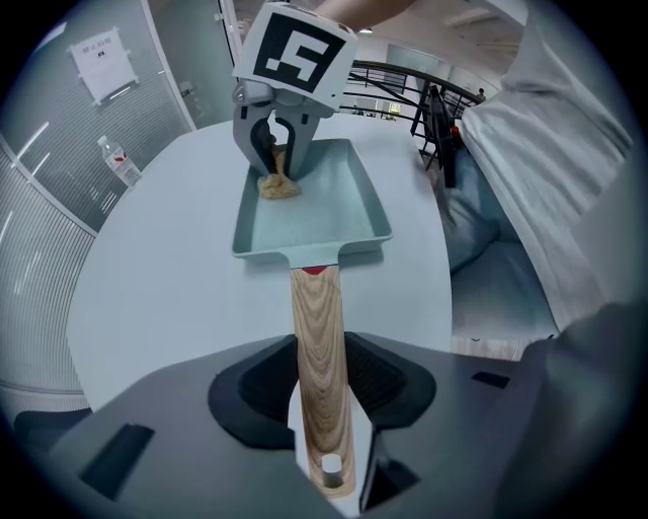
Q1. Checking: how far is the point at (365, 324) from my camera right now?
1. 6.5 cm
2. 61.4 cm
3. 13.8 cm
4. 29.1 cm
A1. 3

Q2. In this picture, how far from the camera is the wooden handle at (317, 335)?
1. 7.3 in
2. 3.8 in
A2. 2

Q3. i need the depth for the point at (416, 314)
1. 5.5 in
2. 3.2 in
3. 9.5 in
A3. 1

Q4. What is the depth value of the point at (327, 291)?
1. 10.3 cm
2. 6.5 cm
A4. 1

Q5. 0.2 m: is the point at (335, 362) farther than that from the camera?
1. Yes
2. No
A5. 2

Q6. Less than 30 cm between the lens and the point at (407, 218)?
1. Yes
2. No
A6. 1

